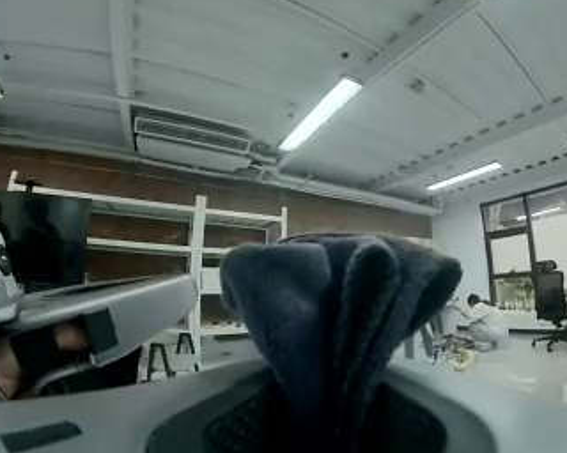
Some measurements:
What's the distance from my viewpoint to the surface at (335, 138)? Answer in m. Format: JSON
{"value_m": 3.293}
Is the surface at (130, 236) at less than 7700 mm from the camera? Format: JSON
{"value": true}
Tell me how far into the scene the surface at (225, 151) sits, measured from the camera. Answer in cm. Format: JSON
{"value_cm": 310.6}
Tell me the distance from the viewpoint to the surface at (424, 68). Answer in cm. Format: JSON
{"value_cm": 193.9}
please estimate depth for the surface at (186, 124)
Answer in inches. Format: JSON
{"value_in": 109.7}
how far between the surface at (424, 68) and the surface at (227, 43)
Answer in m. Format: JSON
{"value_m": 1.699}
